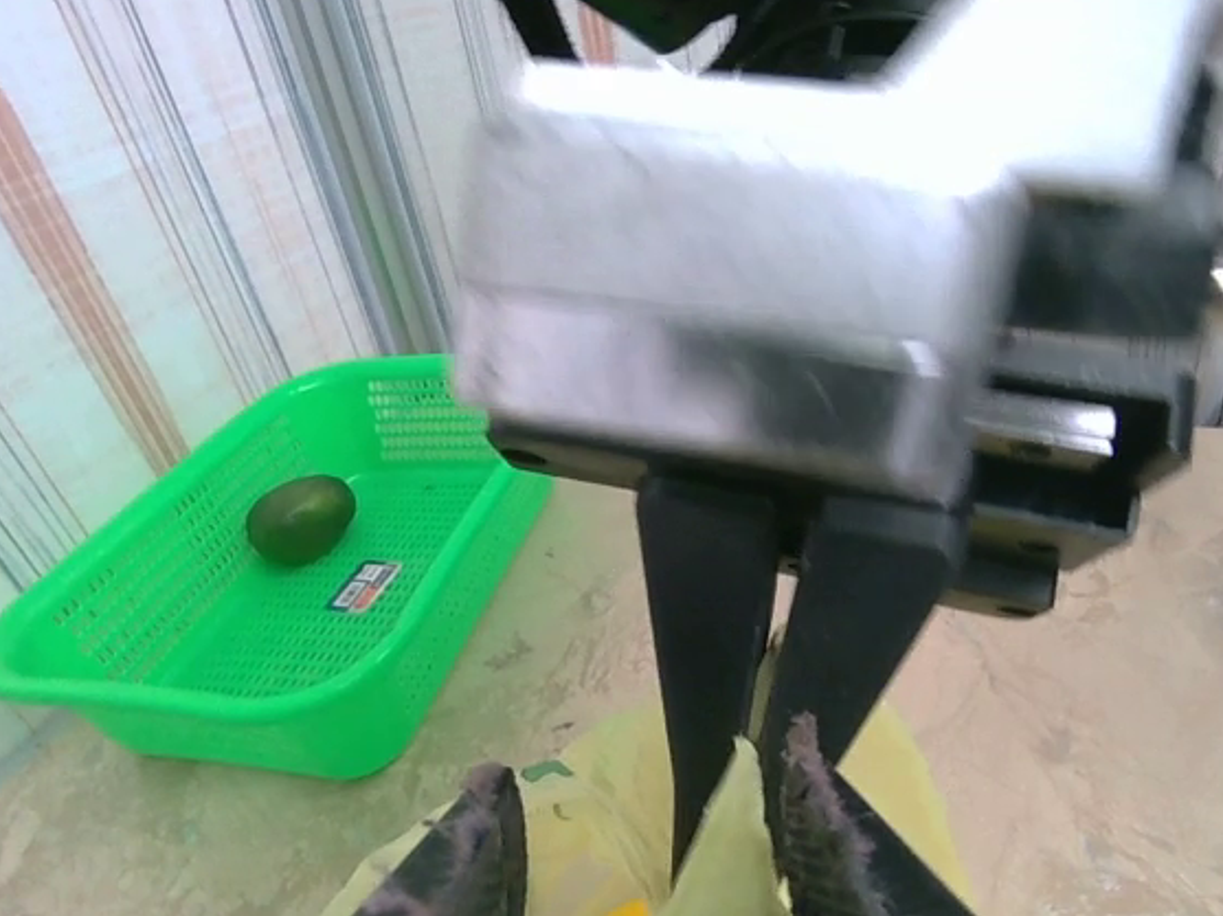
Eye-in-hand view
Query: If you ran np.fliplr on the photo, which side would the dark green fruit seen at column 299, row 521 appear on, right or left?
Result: right
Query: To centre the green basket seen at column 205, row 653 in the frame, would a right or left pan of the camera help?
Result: left
